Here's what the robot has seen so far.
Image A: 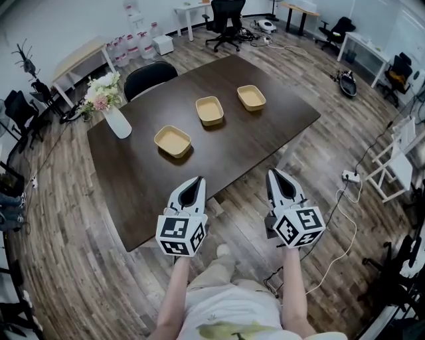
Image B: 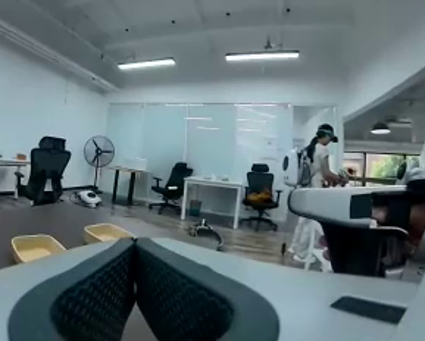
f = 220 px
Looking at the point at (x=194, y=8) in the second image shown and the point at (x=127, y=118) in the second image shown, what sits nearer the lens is the point at (x=194, y=8) in the second image shown.
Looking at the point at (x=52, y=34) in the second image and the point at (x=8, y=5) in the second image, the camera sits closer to the point at (x=8, y=5) in the second image.
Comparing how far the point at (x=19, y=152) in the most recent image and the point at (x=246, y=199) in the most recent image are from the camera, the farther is the point at (x=246, y=199) in the most recent image.
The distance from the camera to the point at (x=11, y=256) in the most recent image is 0.39 m.
